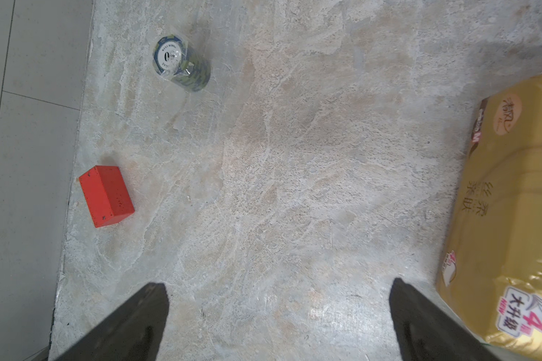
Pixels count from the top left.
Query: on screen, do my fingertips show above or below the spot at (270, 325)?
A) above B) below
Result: A)
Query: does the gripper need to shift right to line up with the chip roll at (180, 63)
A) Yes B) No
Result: B)
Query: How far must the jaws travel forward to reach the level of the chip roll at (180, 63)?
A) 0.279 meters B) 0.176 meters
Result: B)
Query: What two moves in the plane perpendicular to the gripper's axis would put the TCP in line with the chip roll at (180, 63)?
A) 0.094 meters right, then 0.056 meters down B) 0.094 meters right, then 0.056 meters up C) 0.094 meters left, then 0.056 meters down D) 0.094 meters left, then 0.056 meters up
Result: D)
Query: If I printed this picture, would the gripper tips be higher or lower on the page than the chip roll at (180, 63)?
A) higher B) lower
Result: B)
